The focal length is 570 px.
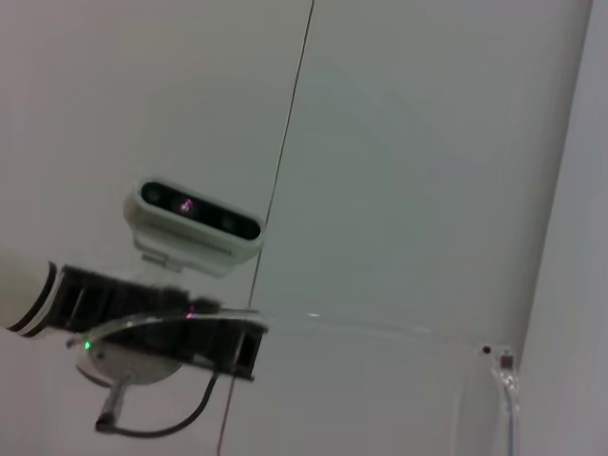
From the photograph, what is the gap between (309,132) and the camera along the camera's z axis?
737 mm

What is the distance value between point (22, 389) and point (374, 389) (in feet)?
1.393

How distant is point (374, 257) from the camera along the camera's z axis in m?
0.730

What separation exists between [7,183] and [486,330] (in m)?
0.625

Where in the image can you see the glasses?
(381, 328)

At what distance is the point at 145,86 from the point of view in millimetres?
728

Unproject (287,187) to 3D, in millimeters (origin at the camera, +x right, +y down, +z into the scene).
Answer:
(-30, -53, 731)

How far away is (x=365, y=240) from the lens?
730 millimetres

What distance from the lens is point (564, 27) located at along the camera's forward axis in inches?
27.95

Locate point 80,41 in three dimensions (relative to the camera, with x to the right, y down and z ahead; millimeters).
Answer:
(-283, -232, 715)

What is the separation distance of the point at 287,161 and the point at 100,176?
0.234 metres

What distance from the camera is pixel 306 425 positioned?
0.702m

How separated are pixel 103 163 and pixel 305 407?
0.392m

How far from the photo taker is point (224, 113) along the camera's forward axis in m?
0.739

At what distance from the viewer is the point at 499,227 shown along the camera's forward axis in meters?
0.755
